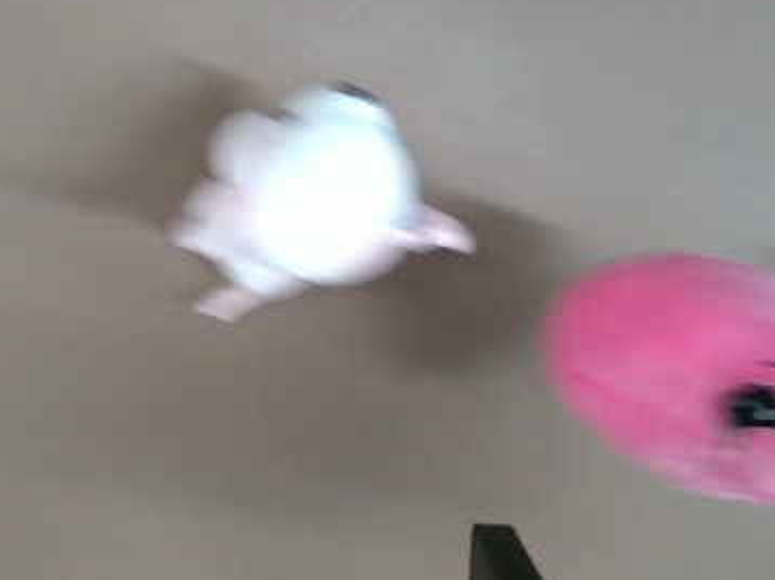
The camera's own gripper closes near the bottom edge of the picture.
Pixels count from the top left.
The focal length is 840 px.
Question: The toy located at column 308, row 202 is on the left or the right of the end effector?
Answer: I'm going with right.

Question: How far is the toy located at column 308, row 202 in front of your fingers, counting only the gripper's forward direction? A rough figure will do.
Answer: 29 centimeters forward.

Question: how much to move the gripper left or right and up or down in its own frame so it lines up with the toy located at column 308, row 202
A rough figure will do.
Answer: Move 3 centimeters right and 7 centimeters up.

